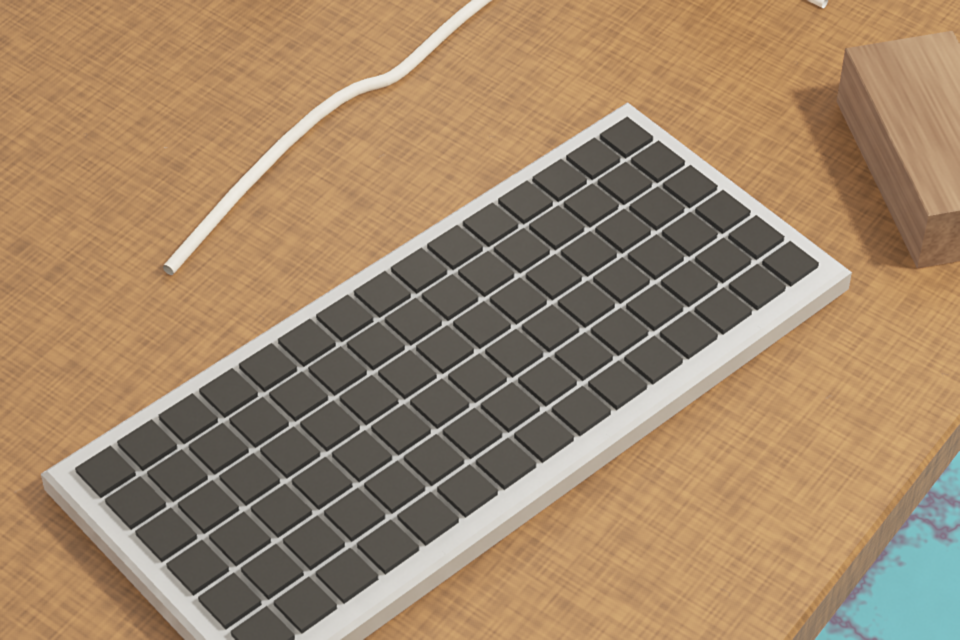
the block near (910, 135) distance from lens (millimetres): 948
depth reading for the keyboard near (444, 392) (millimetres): 879
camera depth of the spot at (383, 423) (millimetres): 870
